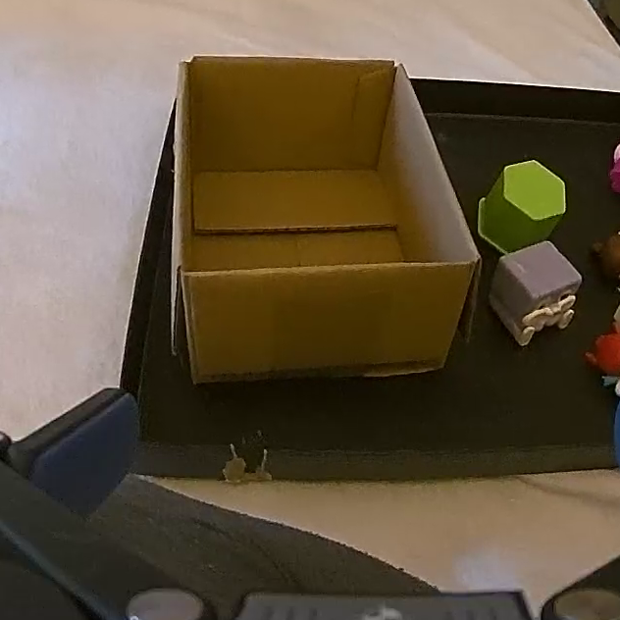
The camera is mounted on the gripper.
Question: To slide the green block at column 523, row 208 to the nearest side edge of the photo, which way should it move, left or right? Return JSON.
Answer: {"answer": "right"}

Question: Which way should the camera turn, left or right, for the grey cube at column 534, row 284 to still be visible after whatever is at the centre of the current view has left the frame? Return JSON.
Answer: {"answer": "right"}

